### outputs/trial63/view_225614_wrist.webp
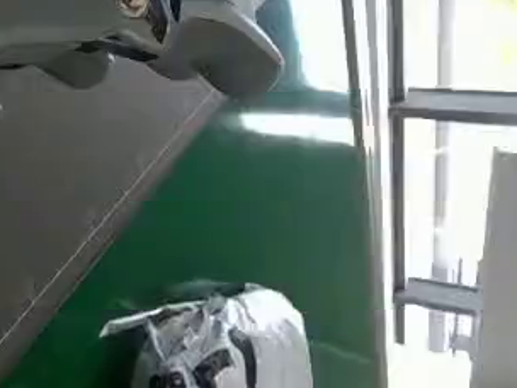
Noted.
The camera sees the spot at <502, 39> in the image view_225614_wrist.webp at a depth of 10 ft.
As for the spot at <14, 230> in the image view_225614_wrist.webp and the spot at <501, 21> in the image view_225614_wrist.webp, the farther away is the spot at <501, 21> in the image view_225614_wrist.webp.
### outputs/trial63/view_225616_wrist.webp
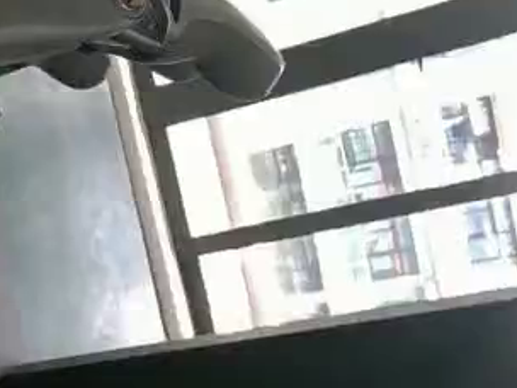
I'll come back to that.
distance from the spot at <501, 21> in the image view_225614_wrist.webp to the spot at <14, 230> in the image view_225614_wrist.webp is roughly 10 ft
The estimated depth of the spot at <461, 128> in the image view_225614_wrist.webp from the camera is 11 ft.
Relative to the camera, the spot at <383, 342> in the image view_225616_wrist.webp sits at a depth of 1 ft.
